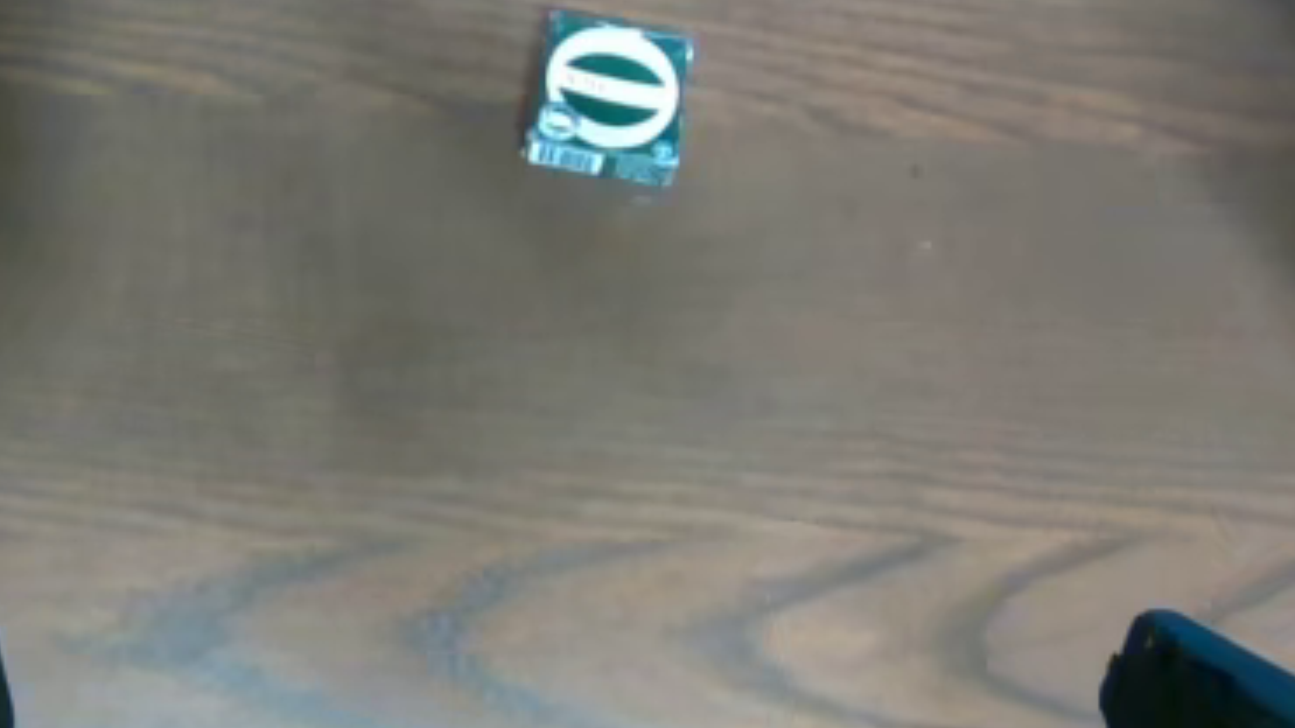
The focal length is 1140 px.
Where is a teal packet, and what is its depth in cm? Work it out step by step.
Location: (603, 131)
Edge pixels: (597, 177), (625, 22)
Size in the image = √((625 − 597)² + (177 − 22)²) = 158 px
Actual size ≈ 6.9 cm
Distance = focal length × actual size / size in the image = 1140 × 6.9 / 158 = 49.8 cm
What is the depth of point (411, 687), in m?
0.416
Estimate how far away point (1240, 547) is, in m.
0.476
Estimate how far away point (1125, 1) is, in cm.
56.5
